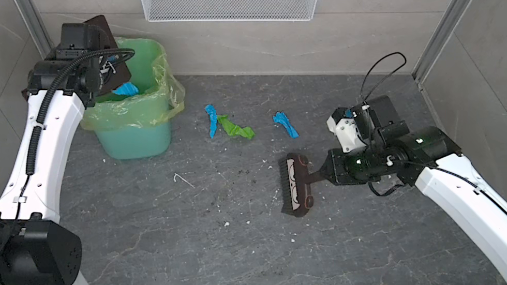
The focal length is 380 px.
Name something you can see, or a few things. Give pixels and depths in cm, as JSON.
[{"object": "lime green paper scrap", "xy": [244, 131], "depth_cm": 106.9}, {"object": "blue paper scrap", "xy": [281, 117], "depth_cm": 110.7}]
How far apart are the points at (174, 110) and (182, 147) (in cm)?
16.8
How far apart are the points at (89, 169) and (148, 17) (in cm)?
43.5
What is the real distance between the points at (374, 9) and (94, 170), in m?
0.906
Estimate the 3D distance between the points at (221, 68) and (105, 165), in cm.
47.4
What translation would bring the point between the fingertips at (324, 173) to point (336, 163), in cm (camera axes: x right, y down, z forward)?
-0.6, -3.5, -10.3
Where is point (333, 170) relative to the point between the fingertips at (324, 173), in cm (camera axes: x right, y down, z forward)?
-1.2, -2.2, -10.7
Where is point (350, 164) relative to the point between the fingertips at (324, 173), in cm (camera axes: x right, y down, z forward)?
1.6, -3.4, -11.3
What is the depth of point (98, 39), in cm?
64.2
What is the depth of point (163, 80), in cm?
85.7
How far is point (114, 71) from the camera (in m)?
0.739
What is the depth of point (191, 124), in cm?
111.4
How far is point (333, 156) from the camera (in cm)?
69.1
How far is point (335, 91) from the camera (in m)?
1.201
